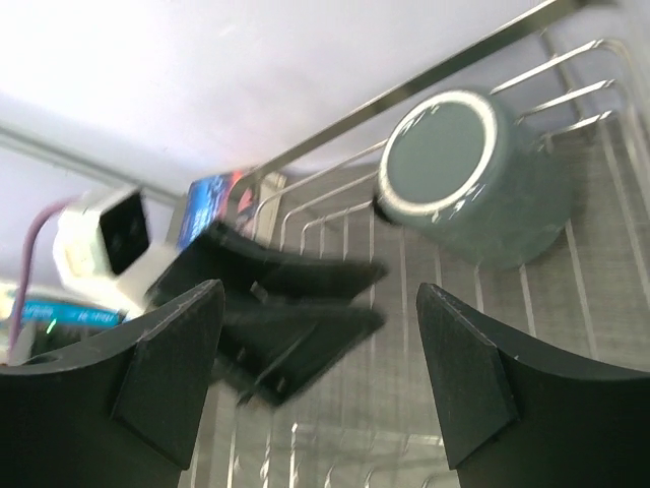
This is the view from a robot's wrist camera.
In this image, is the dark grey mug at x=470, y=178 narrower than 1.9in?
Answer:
Nope.
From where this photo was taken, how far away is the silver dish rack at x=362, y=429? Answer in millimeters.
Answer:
It's 330mm away.
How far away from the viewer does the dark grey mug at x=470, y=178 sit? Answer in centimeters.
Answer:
Roughly 19.5cm.
